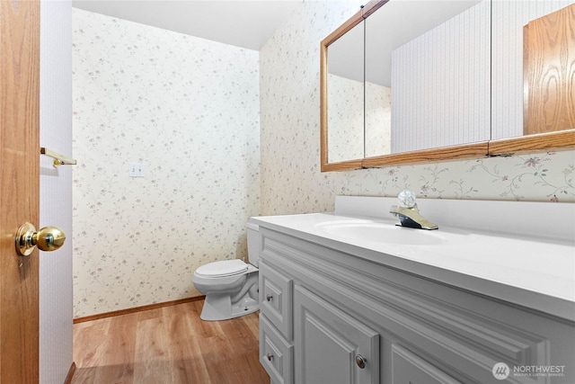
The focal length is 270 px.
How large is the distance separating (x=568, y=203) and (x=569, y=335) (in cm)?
56

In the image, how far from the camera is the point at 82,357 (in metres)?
1.64

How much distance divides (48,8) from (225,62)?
157 centimetres

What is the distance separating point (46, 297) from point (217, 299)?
4.00 ft

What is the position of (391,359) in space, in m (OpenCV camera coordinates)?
(0.23, 0.37, 0.60)

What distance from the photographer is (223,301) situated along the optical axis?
212cm

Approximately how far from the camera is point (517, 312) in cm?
40

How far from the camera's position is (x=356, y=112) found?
4.75 ft

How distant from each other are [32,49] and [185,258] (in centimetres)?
212

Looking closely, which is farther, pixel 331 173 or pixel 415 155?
pixel 331 173

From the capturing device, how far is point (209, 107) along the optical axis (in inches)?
96.7

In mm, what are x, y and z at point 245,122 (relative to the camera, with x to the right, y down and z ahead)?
(-400, -663, 2615)

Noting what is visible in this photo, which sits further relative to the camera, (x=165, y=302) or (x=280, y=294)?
(x=165, y=302)

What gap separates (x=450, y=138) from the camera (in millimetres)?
992

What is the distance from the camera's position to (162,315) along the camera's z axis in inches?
85.6

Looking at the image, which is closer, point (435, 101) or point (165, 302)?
point (435, 101)

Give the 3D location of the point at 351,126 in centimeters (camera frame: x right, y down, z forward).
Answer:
(35, -35, 148)

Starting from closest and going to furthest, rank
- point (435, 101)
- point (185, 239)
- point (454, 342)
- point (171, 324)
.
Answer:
1. point (454, 342)
2. point (435, 101)
3. point (171, 324)
4. point (185, 239)

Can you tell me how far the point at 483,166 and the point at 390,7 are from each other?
843 millimetres

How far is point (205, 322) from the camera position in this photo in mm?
2033

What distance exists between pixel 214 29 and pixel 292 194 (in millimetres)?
1535

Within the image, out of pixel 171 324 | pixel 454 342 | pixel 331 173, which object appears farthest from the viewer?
pixel 171 324

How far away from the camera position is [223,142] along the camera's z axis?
252 centimetres
